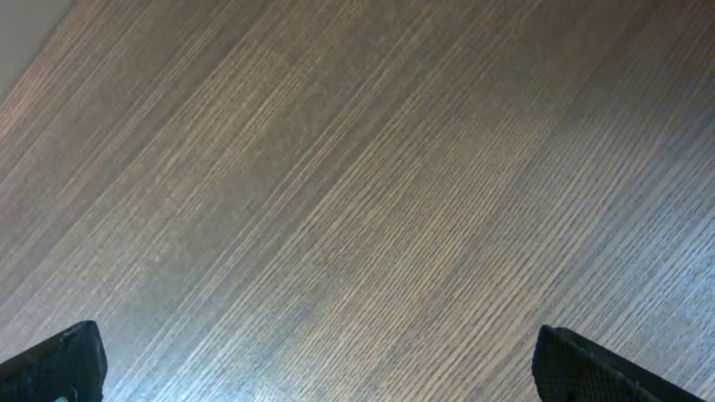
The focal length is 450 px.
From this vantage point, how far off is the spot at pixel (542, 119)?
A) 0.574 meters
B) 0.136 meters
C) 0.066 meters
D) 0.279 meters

D

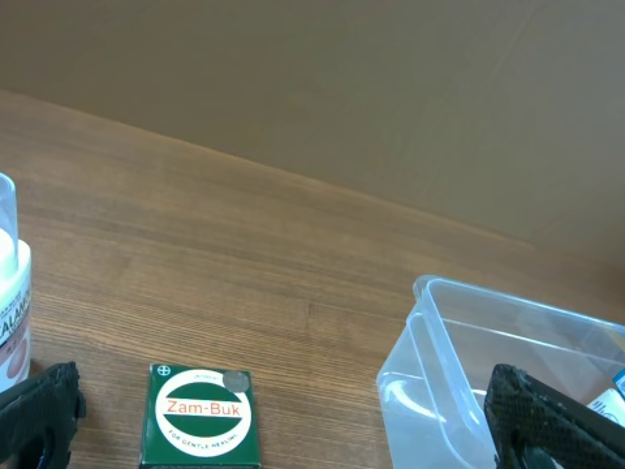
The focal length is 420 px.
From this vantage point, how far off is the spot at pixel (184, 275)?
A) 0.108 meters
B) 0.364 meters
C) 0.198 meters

B

